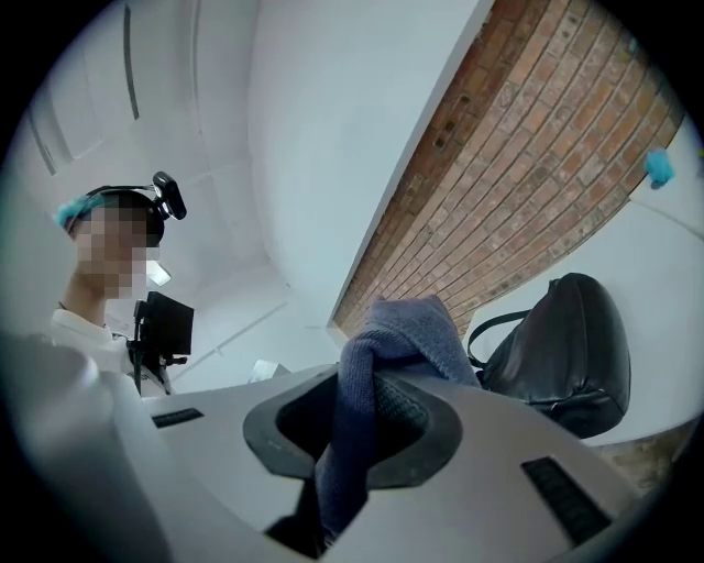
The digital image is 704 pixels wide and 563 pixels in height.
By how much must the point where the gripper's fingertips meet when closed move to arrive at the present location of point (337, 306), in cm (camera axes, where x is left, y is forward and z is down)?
(19.4, 169.3, 22.1)

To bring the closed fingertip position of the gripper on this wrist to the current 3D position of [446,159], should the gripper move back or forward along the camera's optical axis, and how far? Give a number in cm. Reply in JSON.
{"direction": "forward", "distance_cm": 41.1}

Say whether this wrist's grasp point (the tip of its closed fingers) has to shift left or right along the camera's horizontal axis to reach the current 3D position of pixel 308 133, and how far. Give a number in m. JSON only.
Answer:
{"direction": "left", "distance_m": 0.258}

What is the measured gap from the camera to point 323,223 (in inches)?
42.88

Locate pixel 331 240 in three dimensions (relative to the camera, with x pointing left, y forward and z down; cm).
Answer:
(16.5, 112.2, -28.7)

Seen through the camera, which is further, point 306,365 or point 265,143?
point 306,365

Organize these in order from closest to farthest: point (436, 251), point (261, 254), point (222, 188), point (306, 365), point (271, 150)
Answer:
point (436, 251), point (271, 150), point (222, 188), point (306, 365), point (261, 254)

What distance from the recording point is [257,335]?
2149 mm

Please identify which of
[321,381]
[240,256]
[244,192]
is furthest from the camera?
[240,256]

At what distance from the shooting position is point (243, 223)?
2025 mm

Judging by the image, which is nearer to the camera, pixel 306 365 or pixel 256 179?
pixel 256 179

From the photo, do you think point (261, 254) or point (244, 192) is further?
point (261, 254)

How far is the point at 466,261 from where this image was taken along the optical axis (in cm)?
66.9

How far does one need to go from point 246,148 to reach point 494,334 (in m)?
2.432

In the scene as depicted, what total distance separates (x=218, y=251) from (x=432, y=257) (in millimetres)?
2758

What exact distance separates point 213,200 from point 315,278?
1549 millimetres

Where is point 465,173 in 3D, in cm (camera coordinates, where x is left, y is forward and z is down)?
(-41.9, 49.4, -41.2)

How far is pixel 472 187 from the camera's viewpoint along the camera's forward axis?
0.505 meters

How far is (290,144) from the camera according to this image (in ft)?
2.897

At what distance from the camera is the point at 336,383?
9.1cm

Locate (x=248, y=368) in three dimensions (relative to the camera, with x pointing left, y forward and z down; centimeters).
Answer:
(147.9, 189.1, 120.7)

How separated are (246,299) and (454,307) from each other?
277.1 centimetres

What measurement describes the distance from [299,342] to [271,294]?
3.030 feet

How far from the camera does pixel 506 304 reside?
53.5 centimetres

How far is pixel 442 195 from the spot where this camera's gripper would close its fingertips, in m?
0.754

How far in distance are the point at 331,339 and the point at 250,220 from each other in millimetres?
2109

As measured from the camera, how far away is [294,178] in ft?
3.470
